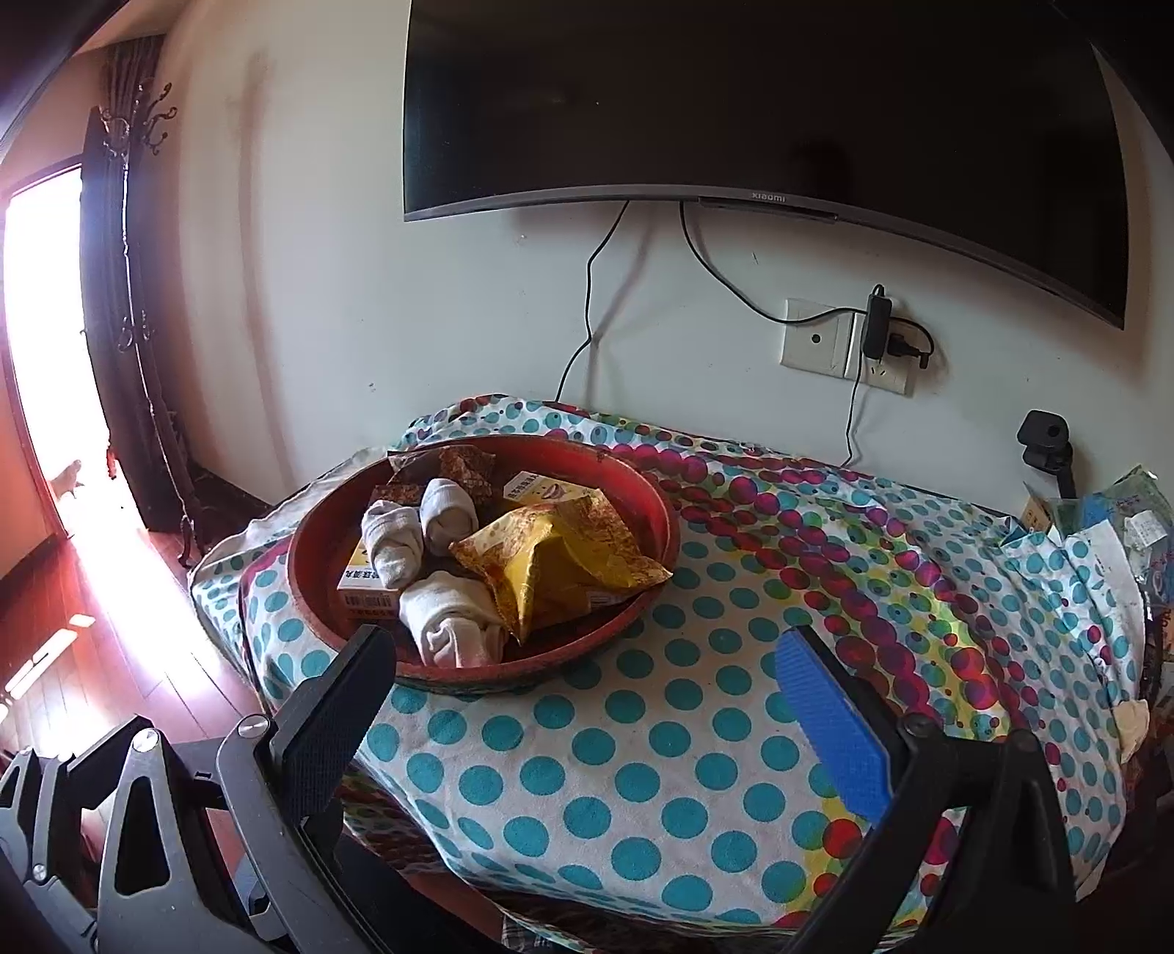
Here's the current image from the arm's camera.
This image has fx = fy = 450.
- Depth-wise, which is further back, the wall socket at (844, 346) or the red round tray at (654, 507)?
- the wall socket
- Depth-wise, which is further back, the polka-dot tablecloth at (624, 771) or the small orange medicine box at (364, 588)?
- the small orange medicine box
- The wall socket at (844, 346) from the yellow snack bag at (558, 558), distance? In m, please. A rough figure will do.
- around 0.43 m
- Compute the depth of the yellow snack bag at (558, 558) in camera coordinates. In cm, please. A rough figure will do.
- around 28 cm
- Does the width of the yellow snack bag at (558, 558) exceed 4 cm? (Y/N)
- Y
